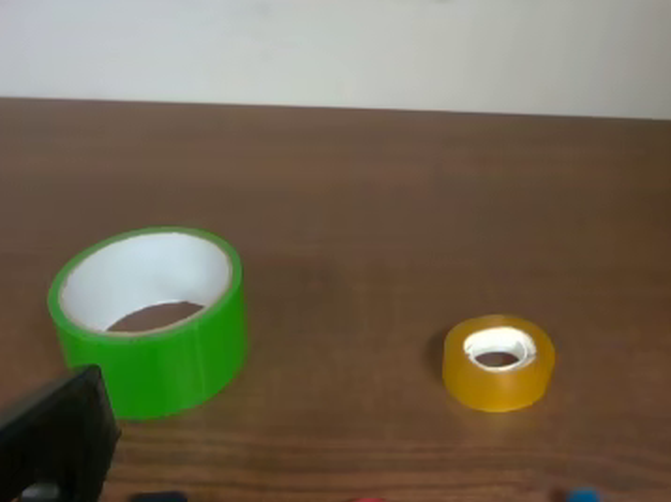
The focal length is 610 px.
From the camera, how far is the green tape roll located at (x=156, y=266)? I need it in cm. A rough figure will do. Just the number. 34
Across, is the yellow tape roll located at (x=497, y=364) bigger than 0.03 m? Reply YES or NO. YES
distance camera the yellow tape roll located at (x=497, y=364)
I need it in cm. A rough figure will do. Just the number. 32
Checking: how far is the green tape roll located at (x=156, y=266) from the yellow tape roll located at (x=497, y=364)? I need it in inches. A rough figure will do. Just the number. 8
